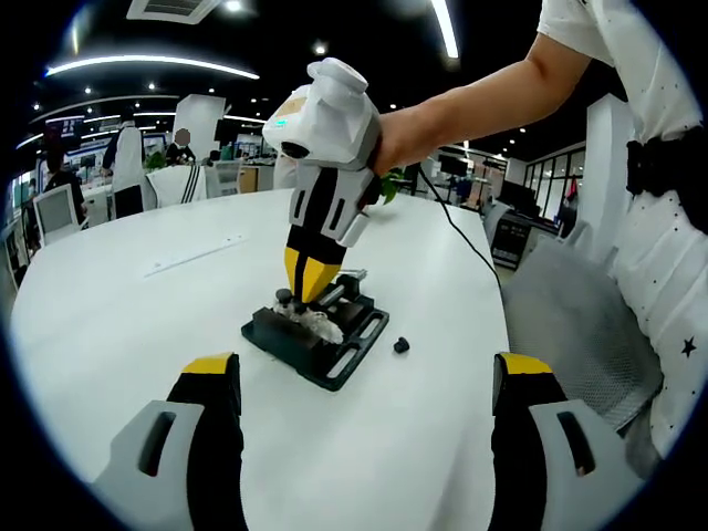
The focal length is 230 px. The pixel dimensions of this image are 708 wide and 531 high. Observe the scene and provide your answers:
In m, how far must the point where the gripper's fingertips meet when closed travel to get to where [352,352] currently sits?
0.147

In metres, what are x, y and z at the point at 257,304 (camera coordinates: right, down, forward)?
(-0.150, 0.070, 0.303)

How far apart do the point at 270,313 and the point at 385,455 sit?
17.7 cm

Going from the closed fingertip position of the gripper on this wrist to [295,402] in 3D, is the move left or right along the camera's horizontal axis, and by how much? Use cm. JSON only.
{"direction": "left", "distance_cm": 6.5}

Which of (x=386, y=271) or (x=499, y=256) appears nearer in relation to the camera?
(x=386, y=271)

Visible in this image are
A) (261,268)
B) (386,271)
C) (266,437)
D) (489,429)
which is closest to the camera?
(266,437)

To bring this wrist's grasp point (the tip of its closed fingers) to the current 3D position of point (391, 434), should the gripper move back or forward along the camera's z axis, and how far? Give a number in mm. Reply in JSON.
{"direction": "forward", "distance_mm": 43}

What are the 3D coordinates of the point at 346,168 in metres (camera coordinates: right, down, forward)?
(-0.013, -0.070, 0.179)

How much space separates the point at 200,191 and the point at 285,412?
1119 mm

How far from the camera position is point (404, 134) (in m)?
0.180

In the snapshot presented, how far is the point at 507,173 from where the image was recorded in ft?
18.449

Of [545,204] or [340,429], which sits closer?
[340,429]

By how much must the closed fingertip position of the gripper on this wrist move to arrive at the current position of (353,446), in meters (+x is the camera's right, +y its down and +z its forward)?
(-0.011, 0.098, 0.029)

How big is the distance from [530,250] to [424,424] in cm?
310.4

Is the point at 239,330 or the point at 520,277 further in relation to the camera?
the point at 520,277

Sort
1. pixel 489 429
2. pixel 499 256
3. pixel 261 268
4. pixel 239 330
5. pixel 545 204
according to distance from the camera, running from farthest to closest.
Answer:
pixel 545 204, pixel 499 256, pixel 261 268, pixel 239 330, pixel 489 429

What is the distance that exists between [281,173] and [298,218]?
1.694 meters

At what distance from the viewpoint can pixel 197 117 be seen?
3776 mm

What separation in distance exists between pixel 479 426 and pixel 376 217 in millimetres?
830

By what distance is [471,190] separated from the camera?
508.6 cm

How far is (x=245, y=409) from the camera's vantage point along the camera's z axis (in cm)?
15.5

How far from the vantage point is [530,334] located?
0.283 metres

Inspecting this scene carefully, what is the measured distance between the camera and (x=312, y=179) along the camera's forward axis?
20.2cm

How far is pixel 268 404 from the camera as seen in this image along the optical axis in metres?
0.168

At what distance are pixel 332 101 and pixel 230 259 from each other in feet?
1.288

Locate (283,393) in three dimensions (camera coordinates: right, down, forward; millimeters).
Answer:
(-75, 130, 184)

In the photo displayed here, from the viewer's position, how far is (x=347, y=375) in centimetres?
21.5
